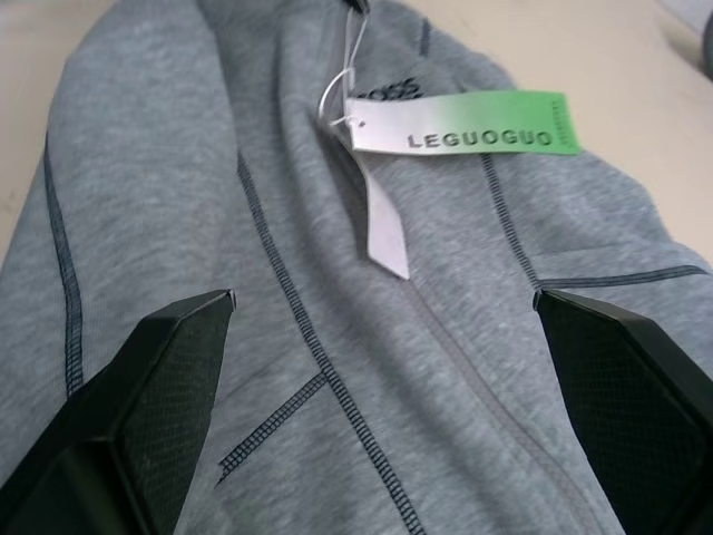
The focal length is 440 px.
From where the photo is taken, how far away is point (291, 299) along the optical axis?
7.27 inches

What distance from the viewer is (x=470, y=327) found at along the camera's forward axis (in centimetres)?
19.3

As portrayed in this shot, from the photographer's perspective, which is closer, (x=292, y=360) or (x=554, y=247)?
(x=292, y=360)

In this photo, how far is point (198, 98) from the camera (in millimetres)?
193

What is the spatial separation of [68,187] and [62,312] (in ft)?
0.150

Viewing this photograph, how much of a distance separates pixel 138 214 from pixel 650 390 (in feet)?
0.477

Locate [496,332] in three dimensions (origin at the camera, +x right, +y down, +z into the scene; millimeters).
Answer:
(65, 29, 197)

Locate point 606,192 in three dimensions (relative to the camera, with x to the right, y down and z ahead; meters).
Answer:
(0.160, -0.048, 0.272)

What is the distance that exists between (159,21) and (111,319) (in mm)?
148

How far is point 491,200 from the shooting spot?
0.245 metres

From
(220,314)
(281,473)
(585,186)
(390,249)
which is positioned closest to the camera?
(220,314)

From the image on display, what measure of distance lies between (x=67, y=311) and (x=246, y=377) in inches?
2.49

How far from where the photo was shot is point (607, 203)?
0.885 feet

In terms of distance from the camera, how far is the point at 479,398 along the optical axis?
6.73 inches

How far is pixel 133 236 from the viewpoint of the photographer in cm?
14.1

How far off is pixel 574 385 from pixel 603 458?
0.015m

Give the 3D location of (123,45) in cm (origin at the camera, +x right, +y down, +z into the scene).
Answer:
(-9.8, -9.6, 18.5)

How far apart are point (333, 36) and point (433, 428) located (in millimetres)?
227

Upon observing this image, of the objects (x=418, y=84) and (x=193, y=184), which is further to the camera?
(x=418, y=84)

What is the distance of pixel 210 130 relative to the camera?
0.188 m

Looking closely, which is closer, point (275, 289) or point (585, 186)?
point (275, 289)

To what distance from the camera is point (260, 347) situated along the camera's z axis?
0.560 feet

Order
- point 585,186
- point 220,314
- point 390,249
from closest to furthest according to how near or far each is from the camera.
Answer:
point 220,314 < point 390,249 < point 585,186
